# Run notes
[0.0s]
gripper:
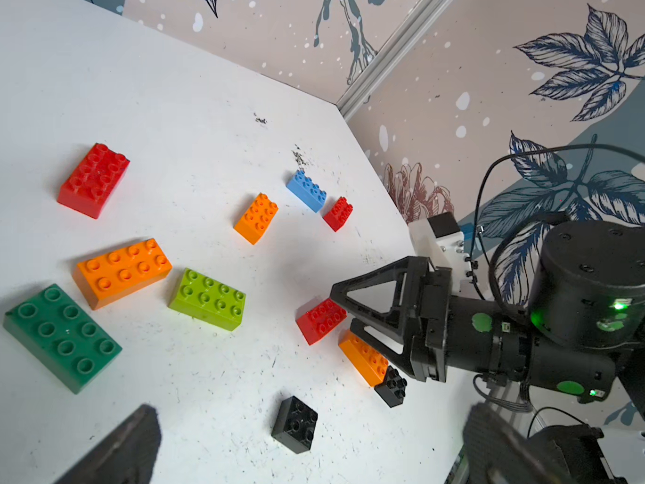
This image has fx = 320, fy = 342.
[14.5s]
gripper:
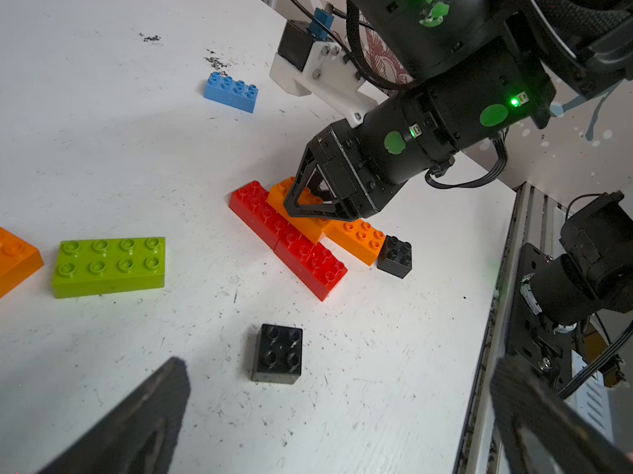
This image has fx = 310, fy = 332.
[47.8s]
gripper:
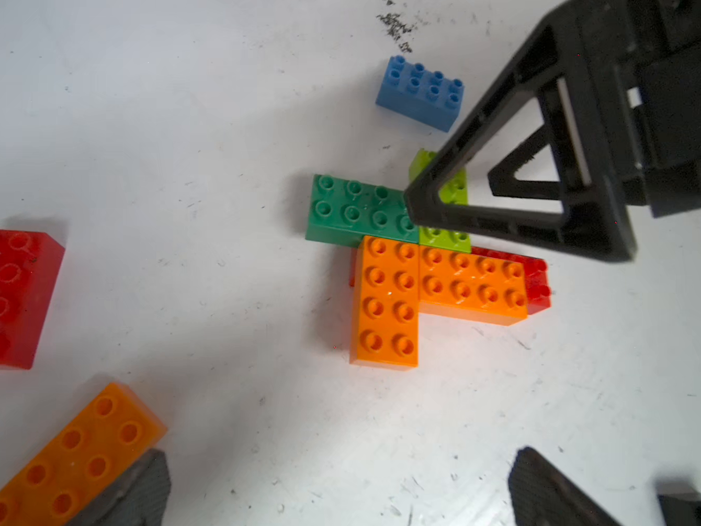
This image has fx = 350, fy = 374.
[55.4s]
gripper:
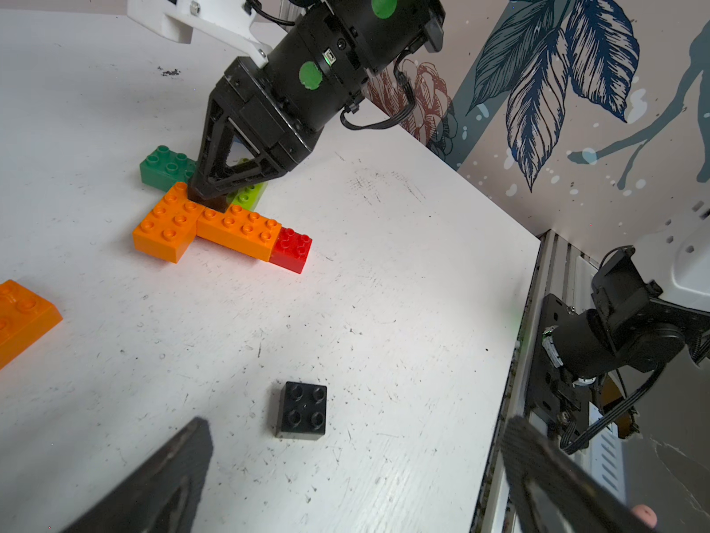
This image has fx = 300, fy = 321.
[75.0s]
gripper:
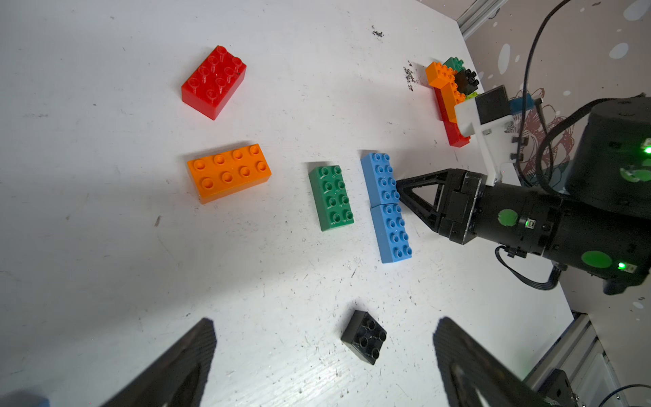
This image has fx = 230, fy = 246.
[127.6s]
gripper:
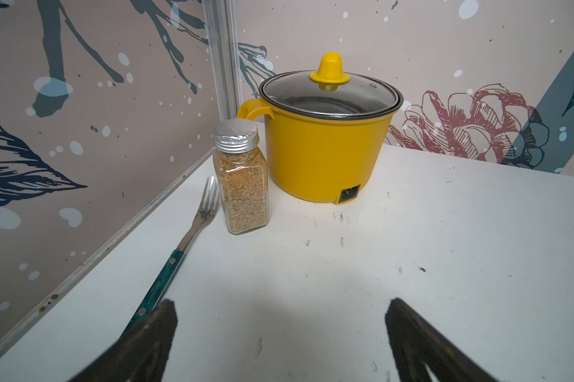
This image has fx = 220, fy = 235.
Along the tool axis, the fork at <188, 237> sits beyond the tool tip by five inches.
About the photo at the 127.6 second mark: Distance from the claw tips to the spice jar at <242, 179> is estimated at five inches.
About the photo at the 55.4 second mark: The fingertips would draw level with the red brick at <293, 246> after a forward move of seven inches.
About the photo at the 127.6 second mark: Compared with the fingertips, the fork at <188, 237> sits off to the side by four inches left.
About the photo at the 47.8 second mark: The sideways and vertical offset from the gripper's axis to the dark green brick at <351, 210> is zero inches right and one inch up.
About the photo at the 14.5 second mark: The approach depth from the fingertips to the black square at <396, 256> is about eight inches.
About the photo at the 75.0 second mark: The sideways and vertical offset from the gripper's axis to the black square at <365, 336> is one inch right and five inches down.
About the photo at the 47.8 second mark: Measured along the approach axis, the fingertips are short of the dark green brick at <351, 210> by five inches.
